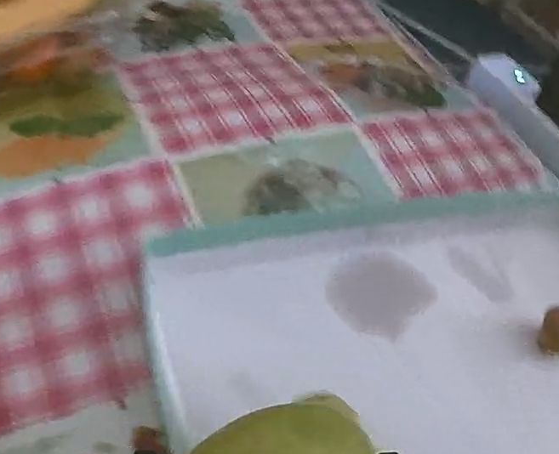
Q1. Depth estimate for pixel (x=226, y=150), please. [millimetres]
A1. Looks like 297 millimetres.

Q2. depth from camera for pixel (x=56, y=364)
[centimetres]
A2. About 20.6 centimetres from the camera.

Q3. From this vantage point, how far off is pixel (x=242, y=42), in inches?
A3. 15.6 inches, roughly.

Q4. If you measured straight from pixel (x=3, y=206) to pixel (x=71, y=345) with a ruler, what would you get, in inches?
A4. Roughly 3.6 inches in a straight line.

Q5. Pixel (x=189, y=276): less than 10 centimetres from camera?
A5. no

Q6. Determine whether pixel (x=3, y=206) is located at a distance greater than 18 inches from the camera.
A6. no

